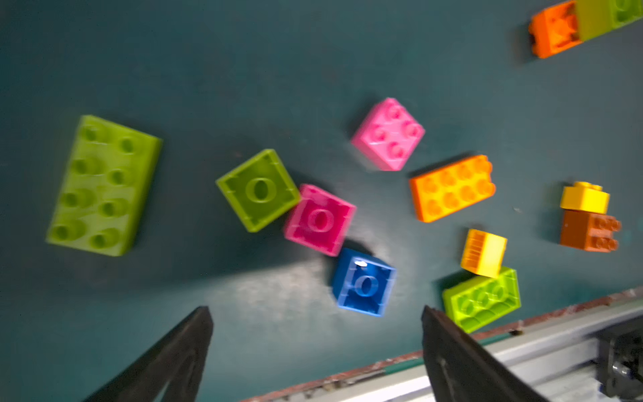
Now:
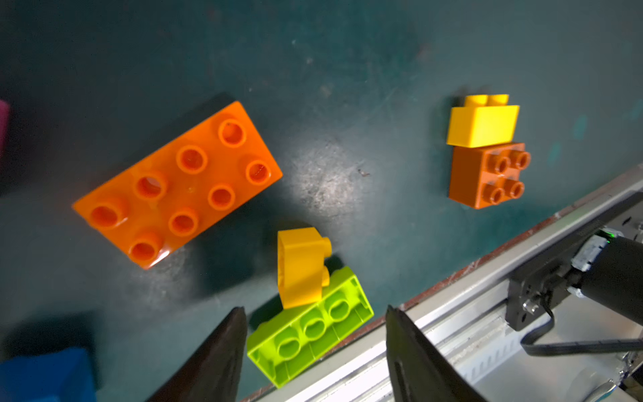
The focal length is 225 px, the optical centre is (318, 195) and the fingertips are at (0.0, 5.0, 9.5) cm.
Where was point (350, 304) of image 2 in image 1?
[504, 291]
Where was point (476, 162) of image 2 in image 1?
[585, 220]
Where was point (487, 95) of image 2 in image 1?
[588, 183]
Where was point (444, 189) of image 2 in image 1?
[555, 238]
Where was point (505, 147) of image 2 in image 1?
[602, 215]
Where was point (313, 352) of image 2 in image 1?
[480, 319]
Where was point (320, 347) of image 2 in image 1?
[484, 317]
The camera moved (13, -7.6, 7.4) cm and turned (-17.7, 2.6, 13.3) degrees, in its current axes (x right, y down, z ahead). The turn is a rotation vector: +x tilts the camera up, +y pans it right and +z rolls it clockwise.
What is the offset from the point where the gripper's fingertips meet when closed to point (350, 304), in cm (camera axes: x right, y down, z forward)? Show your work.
In image 1: (504, 291)
Lens distortion: small
Corrected for the turn = (504, 291) rotated by (17.7, -2.6, -13.3) degrees = (487, 176)
Disparity in x = 487 − 350 = 137 px
Pixels from centre = 487 − 318 = 169 px
Depth = (focal length × move right − pixels from centre × move ahead) / disparity = (225 × 13 − 169 × 7.4) / 137 = (2925 − 1250.6) / 137 = 1674.4 / 137 = 12.2 cm
Right of the camera ≈ 1.7 cm
Down from the camera ≈ 5.5 cm
From the fingertips = (right, down, depth) − fingertips = (1.7, 5.5, 12.2) − (0.0, 5.0, 9.5) = (1.7, 0.5, 2.7) cm
Between the fingers? no
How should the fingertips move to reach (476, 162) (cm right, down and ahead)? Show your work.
In image 1: (585, 220)
Lens distortion: small
Corrected for the turn = (585, 220) rotated by (17.7, -2.6, -13.3) degrees = (566, 89)
Disparity in x = 566 − 476 = 90 px
Pixels from centre = 566 − 318 = 248 px
Depth = (focal length × move right − pixels from centre × move ahead) / disparity = (225 × 13 − 248 × 7.4) / 90 = (2925 − 1835.2) / 90 = 1089.8 / 90 = 12.1 cm
Right of the camera ≈ 8.6 cm
Down from the camera ≈ -1.6 cm
From the fingertips = (right, down, depth) − fingertips = (8.6, -1.6, 12.1) − (0.0, 5.0, 9.5) = (8.6, -6.6, 2.6) cm
Between the fingers? no
